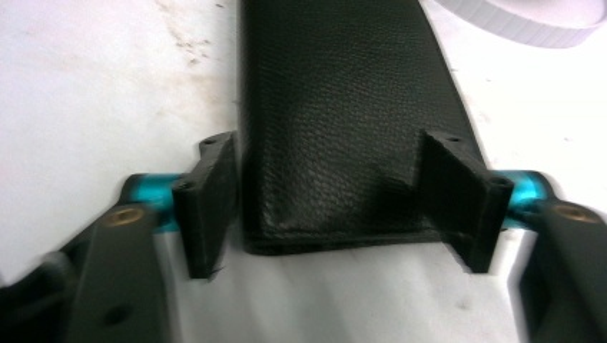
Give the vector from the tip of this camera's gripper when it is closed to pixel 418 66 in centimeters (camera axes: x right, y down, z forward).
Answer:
(4.0, -5.1, 1.8)

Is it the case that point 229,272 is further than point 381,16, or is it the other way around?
point 381,16

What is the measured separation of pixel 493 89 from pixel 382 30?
0.244ft

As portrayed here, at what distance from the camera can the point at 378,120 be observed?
0.345ft

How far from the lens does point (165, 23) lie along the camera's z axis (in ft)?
0.454

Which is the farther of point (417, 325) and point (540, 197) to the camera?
point (417, 325)

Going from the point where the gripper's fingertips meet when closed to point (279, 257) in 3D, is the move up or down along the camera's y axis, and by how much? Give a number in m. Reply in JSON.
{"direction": "down", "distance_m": 0.021}

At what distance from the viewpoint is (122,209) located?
68 millimetres

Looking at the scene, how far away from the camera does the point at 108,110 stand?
11.2 cm

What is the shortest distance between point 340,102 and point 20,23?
130 mm

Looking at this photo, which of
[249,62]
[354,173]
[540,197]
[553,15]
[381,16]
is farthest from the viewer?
[553,15]

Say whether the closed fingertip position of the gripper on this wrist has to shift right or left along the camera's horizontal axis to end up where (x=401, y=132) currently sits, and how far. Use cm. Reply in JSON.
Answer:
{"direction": "right", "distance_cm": 2.4}

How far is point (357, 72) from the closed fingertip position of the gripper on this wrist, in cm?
4.5

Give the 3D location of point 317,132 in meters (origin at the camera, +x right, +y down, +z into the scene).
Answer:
(0.004, -0.012, 0.098)

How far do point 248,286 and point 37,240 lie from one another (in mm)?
61

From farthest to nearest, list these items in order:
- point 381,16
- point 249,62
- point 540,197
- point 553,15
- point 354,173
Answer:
point 553,15, point 381,16, point 249,62, point 354,173, point 540,197

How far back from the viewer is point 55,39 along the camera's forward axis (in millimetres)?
122

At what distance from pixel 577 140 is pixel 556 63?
0.063 m

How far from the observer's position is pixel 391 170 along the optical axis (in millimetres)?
97

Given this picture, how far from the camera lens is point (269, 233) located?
93 mm

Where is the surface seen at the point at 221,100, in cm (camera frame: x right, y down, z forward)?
(-3.3, -2.8, 12.4)

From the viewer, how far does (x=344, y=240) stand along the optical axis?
10.0cm

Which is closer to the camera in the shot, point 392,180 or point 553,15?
point 392,180

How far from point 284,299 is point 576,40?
24.8 centimetres

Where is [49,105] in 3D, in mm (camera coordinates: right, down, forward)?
(-89, -23, 108)

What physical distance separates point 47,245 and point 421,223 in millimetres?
108

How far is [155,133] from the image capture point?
0.366 feet
